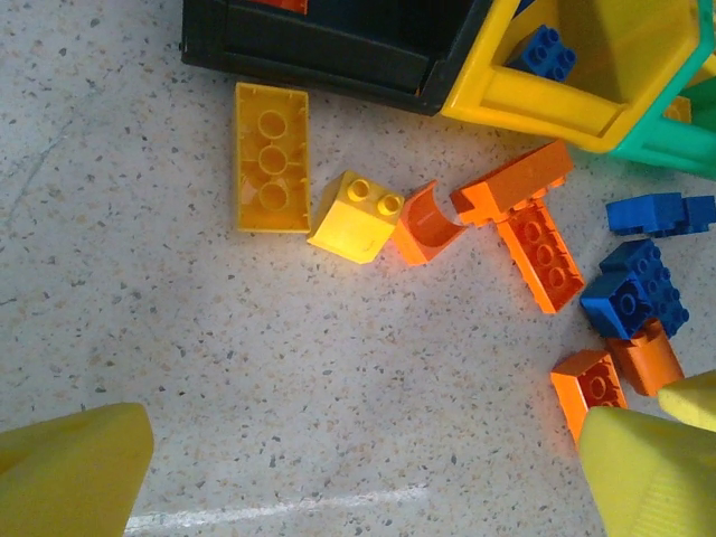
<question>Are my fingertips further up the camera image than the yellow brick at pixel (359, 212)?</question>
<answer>no</answer>
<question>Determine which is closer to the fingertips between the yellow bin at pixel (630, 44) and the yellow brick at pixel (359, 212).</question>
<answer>the yellow brick</answer>
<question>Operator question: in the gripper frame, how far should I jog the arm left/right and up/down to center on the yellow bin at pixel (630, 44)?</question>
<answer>14.8 cm right, 7.5 cm up</answer>
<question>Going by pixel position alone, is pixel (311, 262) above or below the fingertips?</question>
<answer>above</answer>
